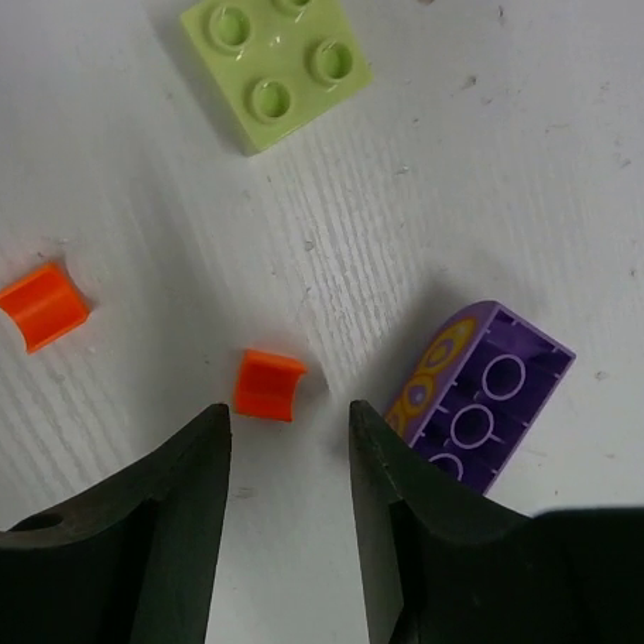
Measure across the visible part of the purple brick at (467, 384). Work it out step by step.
Actual size ~ 3.5 cm
Edges: (424, 356), (530, 426)
Size in the image = sqrt((530 - 424)**2 + (426 - 356)**2) = 127 px
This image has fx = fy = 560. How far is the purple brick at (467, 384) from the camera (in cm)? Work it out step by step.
Depth = focal length * actual size / size in the image = 560 * 3.5 / 127 = 15.4 cm
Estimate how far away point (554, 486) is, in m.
0.194
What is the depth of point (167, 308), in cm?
14.6
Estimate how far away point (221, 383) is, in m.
0.155
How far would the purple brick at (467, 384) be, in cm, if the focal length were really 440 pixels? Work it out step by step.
Depth = focal length * actual size / size in the image = 440 * 3.5 / 127 = 12.1 cm
